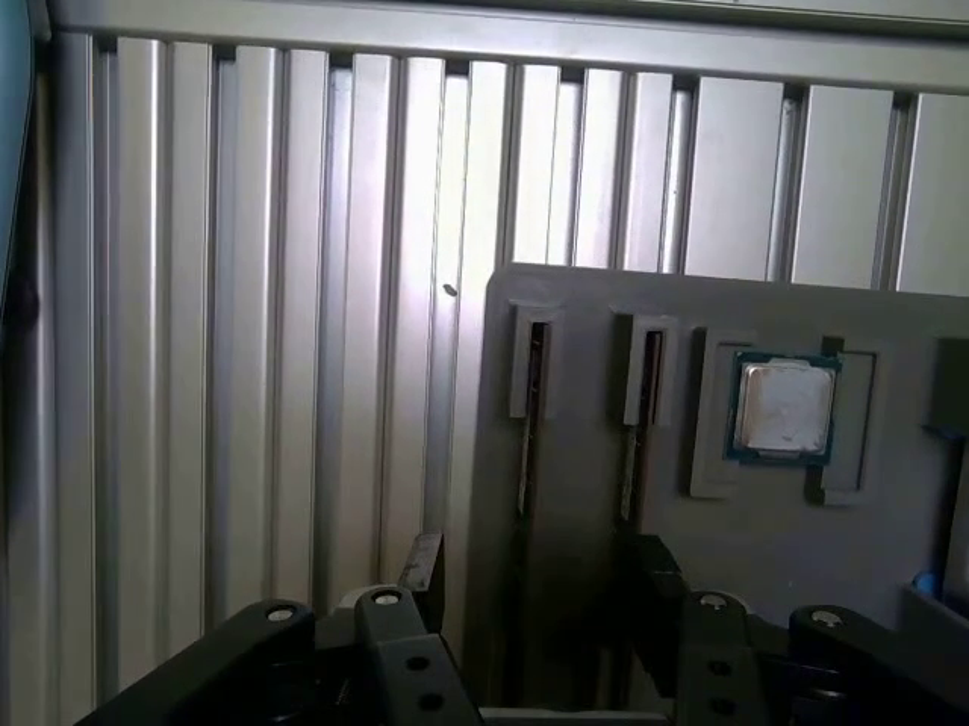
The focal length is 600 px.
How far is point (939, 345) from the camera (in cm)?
20.8
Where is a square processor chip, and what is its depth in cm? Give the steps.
Pixel: (782, 407)
Edges: (777, 461), (788, 356)
Apparent size = sqrt((788 - 777)**2 + (461 - 356)**2) = 106 px
Physical size ~ 3.6 cm
Depth = focal length * physical size / apparent size = 600 * 3.6 / 106 = 20.4 cm
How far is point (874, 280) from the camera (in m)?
0.215
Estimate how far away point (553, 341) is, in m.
0.195
